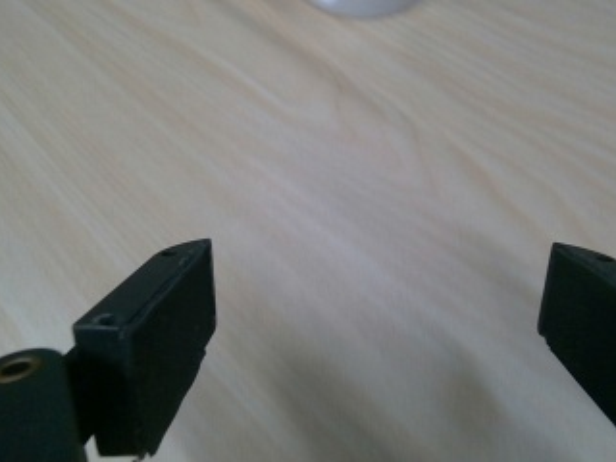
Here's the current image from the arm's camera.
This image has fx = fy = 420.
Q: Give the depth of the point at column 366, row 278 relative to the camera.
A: About 136 mm from the camera.
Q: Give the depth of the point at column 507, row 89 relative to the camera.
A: About 177 mm from the camera.
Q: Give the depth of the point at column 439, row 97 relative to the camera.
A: About 176 mm from the camera.
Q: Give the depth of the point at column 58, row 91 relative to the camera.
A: About 185 mm from the camera.
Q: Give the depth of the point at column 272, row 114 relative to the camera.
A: About 174 mm from the camera.
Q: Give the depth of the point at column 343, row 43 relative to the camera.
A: About 196 mm from the camera.
